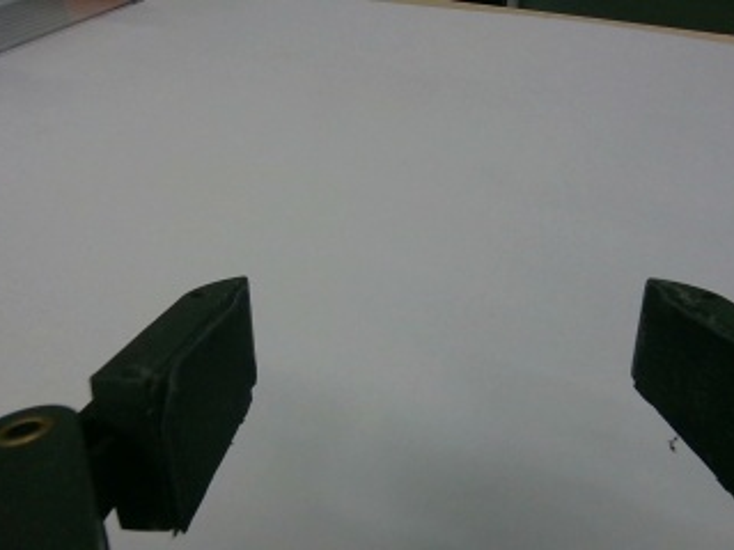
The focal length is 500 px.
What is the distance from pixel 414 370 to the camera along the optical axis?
0.550 ft

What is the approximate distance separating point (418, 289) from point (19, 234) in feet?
0.59

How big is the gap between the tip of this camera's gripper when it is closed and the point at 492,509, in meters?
0.07

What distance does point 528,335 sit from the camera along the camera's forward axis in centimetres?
17.4

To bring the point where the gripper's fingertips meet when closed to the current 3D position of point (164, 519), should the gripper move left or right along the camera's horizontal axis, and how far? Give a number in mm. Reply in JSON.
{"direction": "left", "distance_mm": 44}

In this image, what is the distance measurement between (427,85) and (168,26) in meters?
0.23

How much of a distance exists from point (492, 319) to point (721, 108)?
0.23 metres

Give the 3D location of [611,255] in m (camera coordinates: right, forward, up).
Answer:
(0.102, 0.201, 0.008)

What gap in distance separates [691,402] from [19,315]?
218 mm

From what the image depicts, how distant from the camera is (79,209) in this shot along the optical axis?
0.24 meters

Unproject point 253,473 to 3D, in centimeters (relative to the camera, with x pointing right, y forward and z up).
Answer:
(-3.2, 14.6, -5.7)

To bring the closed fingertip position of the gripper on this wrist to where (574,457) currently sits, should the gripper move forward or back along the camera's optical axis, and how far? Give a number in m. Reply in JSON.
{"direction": "forward", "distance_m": 0.031}

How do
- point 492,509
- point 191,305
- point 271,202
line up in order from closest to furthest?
point 191,305, point 492,509, point 271,202

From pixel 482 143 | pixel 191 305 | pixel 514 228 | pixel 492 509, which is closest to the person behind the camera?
pixel 191 305

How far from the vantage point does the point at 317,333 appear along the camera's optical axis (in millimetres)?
181

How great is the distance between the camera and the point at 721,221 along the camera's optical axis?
212mm

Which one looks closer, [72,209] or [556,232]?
[556,232]

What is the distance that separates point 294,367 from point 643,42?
13.93 inches

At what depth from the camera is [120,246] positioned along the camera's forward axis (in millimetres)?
221

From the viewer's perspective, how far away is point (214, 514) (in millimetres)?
138

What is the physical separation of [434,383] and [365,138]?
0.16 metres

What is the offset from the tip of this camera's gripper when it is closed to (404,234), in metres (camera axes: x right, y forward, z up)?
(0.000, 0.105, 0.024)

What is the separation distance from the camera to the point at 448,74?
0.33 meters

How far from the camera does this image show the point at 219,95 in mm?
321

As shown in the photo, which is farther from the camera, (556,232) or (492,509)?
(556,232)

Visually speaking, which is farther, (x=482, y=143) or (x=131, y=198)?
(x=482, y=143)

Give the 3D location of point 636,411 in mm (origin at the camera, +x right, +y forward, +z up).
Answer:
(85, 151, -43)
